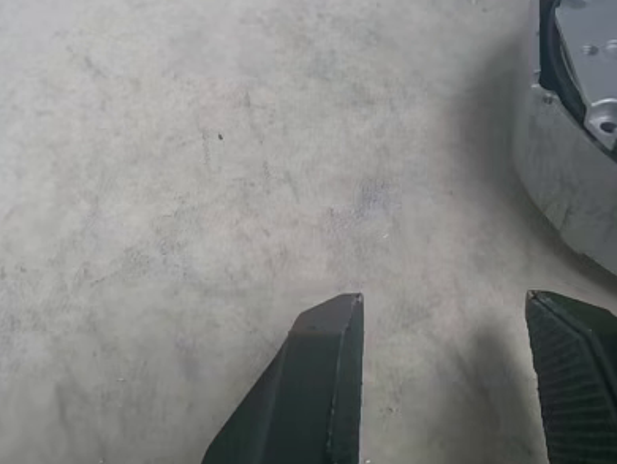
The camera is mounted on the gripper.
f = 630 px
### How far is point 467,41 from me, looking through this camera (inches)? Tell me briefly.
Depth: 6.1 inches.

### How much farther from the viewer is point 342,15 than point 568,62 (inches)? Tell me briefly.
2.5 inches.

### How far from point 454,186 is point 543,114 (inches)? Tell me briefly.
Around 1.1 inches, point to point.

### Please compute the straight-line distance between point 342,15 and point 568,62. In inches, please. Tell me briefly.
Around 3.1 inches, point to point.

